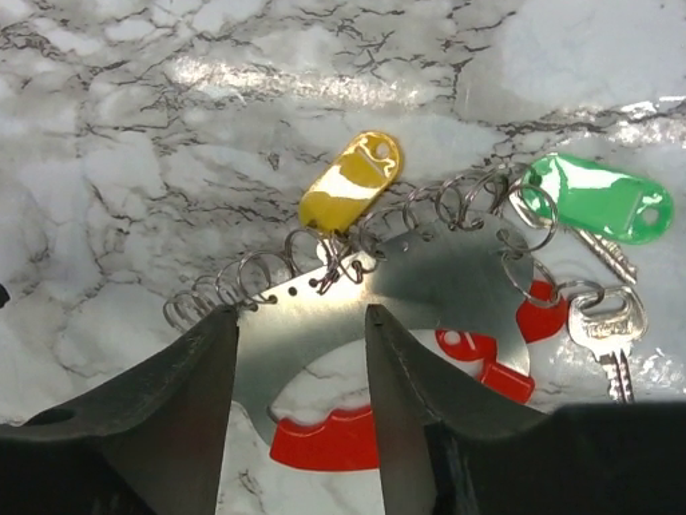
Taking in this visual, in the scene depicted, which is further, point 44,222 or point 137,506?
point 44,222

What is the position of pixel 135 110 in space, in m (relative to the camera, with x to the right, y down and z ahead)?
(-0.091, -0.065, 0.226)

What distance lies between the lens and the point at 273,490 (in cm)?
24.6

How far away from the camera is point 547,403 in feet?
0.665

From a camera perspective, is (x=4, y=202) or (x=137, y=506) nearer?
(x=137, y=506)

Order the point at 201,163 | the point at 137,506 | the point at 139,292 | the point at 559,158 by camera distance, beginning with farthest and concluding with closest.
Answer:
the point at 139,292 > the point at 201,163 > the point at 559,158 > the point at 137,506

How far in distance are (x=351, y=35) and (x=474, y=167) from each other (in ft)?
0.221

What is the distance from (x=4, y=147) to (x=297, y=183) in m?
0.156

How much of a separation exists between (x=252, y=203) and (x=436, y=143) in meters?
0.079

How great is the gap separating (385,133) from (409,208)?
30mm

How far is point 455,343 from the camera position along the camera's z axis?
207 mm

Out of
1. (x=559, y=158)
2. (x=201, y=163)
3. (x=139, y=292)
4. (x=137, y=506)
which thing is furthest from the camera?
(x=139, y=292)

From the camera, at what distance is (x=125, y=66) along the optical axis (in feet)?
0.731

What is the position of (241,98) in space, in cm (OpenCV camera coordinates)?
(-4.2, -6.5, 21.1)

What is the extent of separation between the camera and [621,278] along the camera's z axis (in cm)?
18.6

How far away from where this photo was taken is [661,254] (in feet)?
0.596

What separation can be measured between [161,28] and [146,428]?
0.194 m

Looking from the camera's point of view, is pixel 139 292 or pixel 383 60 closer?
pixel 383 60

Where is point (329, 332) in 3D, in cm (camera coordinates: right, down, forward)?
(-0.6, 3.1, 22.1)

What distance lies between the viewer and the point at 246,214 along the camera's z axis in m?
0.221

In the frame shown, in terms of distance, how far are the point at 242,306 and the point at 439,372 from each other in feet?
0.488

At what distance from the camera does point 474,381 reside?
0.300 feet

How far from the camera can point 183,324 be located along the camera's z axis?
0.241 metres
